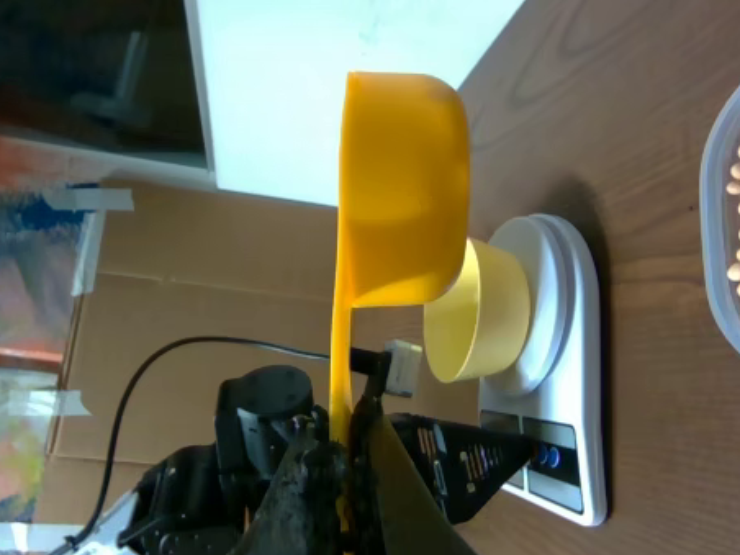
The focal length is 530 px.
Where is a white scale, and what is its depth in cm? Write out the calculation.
Location: (541, 397)
Opposite edges: (534, 215), (545, 508)
Span in the image = √((545 − 534)² + (508 − 215)²) = 293 px
Actual span ≈ 21.3 cm
Depth = focal length × actual span ÷ span in the image = 530 × 21.3 ÷ 293 = 38.5 cm
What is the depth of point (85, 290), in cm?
113.7
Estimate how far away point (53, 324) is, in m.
1.12
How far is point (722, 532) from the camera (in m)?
0.26
